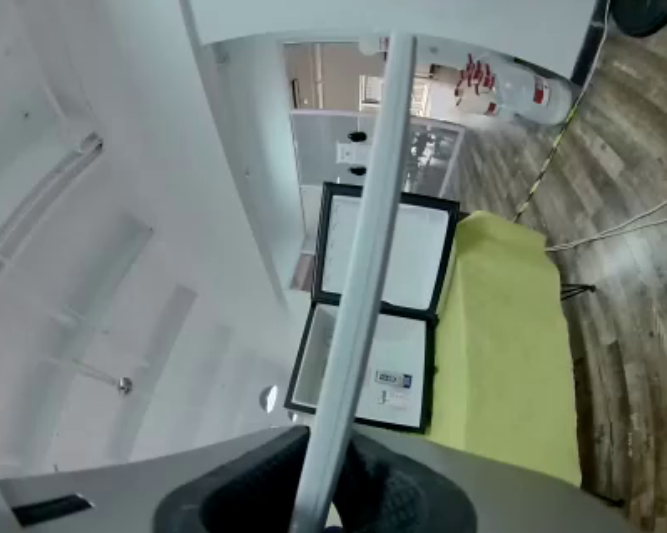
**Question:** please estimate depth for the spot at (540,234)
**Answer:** 881 mm

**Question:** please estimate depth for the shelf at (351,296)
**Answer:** 72 mm

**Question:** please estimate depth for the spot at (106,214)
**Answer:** 1995 mm

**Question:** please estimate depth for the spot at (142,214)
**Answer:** 2341 mm

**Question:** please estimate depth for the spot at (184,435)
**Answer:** 2896 mm

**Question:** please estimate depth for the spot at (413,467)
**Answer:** 60 mm

